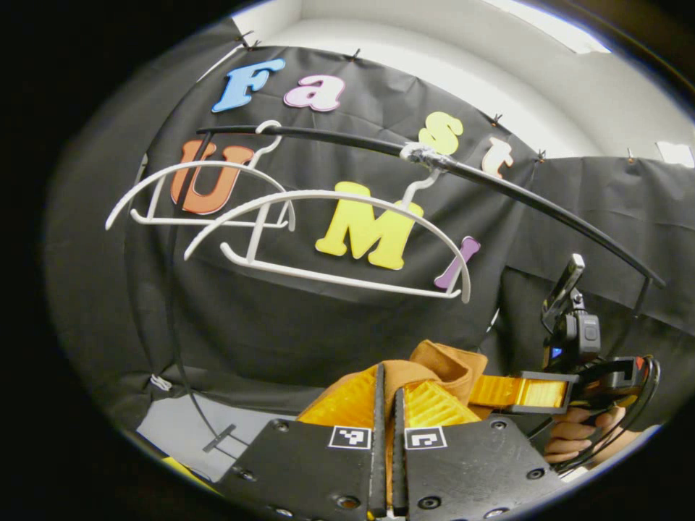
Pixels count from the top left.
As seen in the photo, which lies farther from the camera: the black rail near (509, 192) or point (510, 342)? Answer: point (510, 342)
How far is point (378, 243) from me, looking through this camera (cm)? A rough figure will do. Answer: about 79 cm
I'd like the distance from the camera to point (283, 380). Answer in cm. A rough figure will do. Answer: about 89 cm
